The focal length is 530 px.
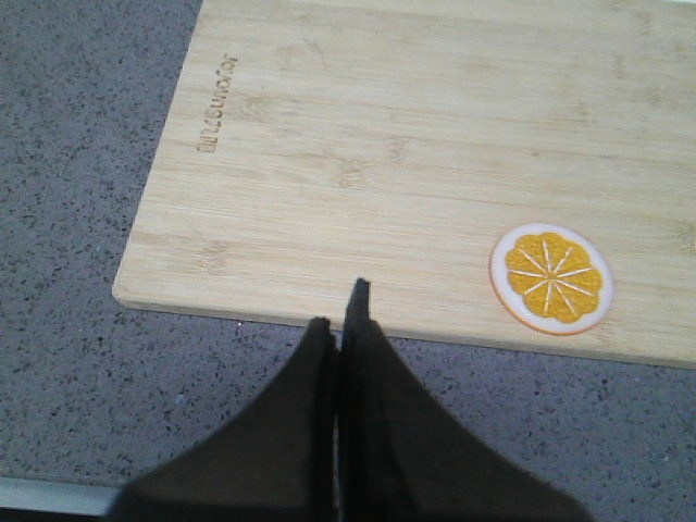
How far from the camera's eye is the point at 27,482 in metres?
0.226

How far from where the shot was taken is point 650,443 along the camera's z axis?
0.244 meters

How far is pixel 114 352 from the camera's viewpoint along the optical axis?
25.5cm

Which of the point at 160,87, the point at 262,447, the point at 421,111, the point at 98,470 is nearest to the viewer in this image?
the point at 262,447

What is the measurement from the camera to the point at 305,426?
0.247ft

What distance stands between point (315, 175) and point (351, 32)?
0.108m

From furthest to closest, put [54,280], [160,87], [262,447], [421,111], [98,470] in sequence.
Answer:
[160,87], [421,111], [54,280], [98,470], [262,447]

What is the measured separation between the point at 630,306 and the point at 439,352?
9.3 centimetres

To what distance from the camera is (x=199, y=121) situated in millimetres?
298

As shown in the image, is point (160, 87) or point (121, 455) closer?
point (121, 455)

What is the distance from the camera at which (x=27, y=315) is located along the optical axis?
26.1cm

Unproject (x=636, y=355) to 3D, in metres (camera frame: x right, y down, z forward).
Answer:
(0.133, 0.055, 0.249)

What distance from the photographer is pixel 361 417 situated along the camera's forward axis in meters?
0.090

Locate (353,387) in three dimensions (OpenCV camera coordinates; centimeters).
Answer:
(0.1, 2.9, 10.3)

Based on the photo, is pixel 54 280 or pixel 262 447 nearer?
pixel 262 447

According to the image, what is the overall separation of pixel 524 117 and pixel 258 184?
0.513 ft

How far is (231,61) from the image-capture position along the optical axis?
31.9cm

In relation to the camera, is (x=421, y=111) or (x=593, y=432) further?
(x=421, y=111)

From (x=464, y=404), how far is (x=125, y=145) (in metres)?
0.233

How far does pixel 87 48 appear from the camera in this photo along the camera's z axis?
342mm

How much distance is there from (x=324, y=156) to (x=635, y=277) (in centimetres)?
16.9

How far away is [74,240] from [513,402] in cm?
23.5

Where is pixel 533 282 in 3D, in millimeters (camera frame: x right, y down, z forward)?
(88, 22, 257)
